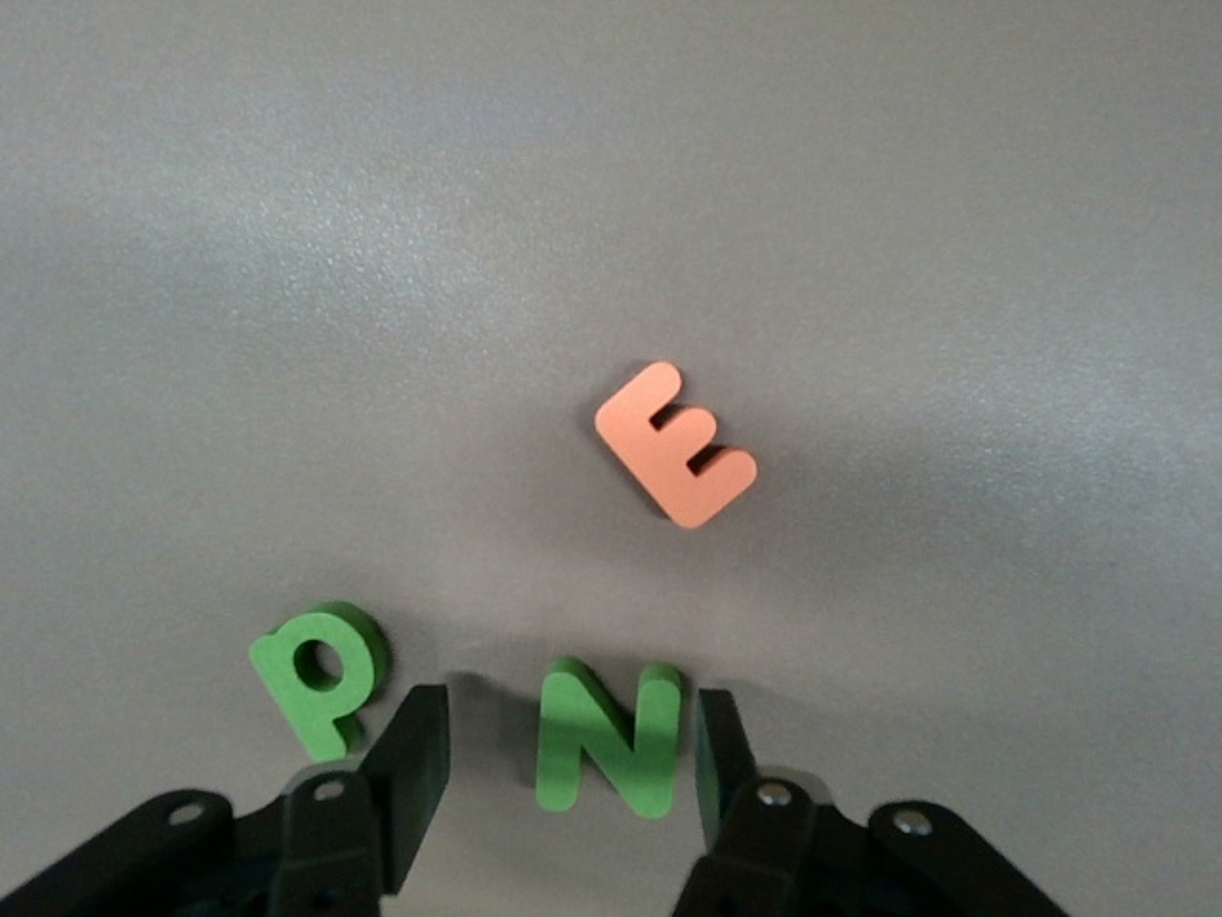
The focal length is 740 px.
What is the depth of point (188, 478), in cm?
16.0
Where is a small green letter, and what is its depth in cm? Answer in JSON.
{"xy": [319, 702], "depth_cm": 15.8}
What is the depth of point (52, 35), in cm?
14.9
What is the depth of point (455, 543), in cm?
16.1
